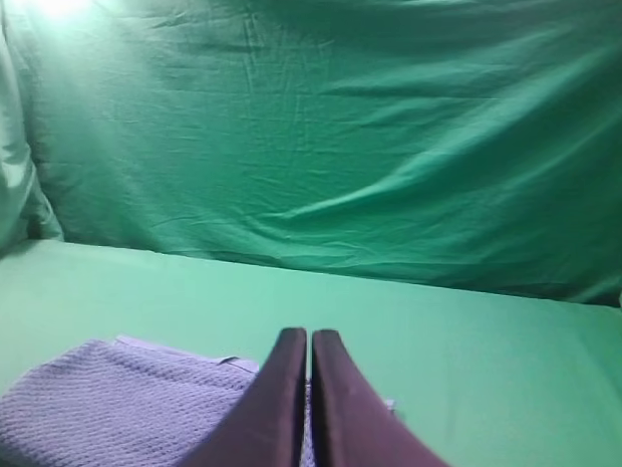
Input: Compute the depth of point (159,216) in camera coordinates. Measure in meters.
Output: roughly 1.267 m
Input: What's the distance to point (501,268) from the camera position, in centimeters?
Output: roughly 99.1 cm
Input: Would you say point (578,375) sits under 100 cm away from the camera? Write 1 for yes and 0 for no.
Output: 1
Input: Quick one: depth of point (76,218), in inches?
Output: roughly 53.9 in
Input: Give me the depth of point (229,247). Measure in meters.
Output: roughly 1.225 m
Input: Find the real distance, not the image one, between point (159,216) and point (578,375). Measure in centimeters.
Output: roughly 86.1 cm
